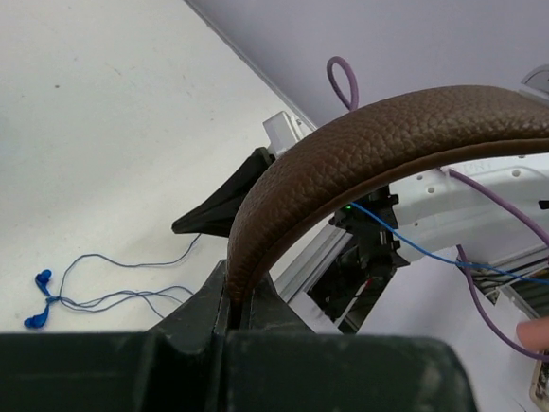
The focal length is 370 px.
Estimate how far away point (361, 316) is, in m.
0.67
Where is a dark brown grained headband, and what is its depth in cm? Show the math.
Pixel: (396, 138)
Endpoints: (229, 237), (530, 99)
Apparent size = √((530 − 229)² + (237 − 99)²) = 331 px
Real size ≈ 7.8 cm
Distance = focal length × real size ÷ apparent size = 370 × 7.8 ÷ 331 = 8.7 cm
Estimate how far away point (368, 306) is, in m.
0.69
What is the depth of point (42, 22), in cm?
64.8
